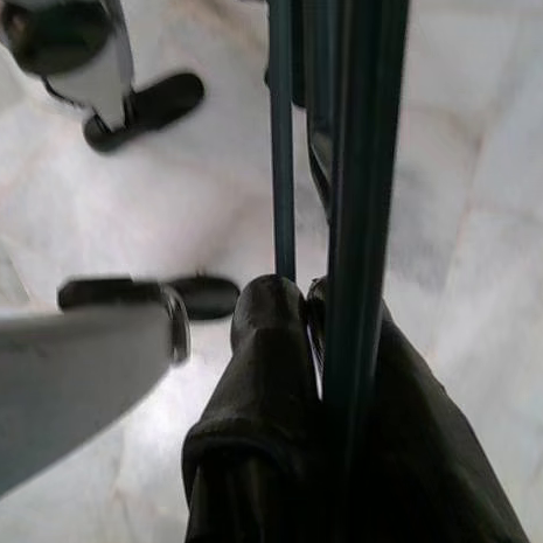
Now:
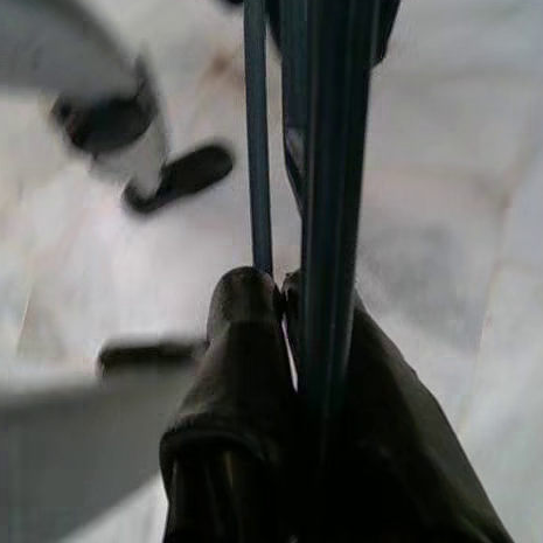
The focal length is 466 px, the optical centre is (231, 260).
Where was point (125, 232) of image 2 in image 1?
[87, 168]
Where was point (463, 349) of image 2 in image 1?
[429, 290]
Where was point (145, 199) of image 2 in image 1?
[109, 130]
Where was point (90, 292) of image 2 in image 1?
[51, 232]
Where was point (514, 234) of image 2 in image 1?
[486, 175]
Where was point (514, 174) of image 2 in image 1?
[490, 114]
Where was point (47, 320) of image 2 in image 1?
[5, 261]
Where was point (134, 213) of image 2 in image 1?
[97, 146]
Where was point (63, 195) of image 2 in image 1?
[18, 127]
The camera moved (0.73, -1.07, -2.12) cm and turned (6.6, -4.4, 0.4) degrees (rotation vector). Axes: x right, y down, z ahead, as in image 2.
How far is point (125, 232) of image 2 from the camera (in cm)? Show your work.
Same point in image 1: (87, 168)
Lens distortion: small
Corrected for the turn = (87, 168) rotated by (-6.6, 4.4, -0.4) degrees = (127, 225)
Disparity in y = 225 − 232 = -7 px, too small to triangulate
Estimated depth ≈ 74.5 cm
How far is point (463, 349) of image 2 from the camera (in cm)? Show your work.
Same point in image 1: (429, 290)
Lens distortion: small
Corrected for the turn = (429, 290) rotated by (-6.6, 4.4, -0.4) degrees = (476, 345)
Disparity in x = 476 − 463 = 13 px
Pixels from centre = 476 − 231 = 245 px
Depth = (focal length × move right − pixels from centre × move ahead) / disparity = (466 × 0.73 − 245 × (-2.12)) / 13 = (340.18 − (-519.4)) / 13 = 859.58 / 13 = 66.1 cm
